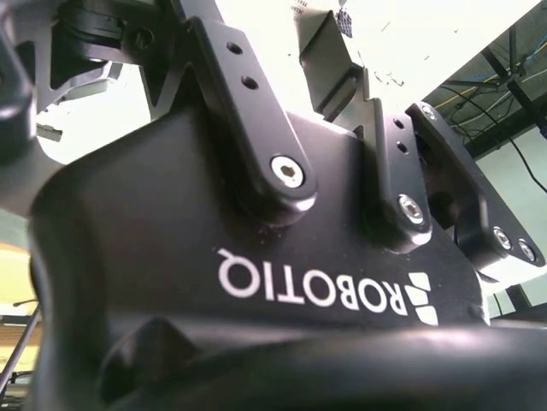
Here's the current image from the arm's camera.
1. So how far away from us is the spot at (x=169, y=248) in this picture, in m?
0.063 meters
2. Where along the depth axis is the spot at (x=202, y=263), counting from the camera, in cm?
6.4 centimeters
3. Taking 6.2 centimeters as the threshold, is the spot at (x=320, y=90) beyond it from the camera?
yep
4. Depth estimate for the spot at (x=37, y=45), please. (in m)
0.100 meters
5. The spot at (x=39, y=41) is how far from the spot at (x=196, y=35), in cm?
5.0 centimeters
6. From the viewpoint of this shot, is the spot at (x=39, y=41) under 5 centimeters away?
nope
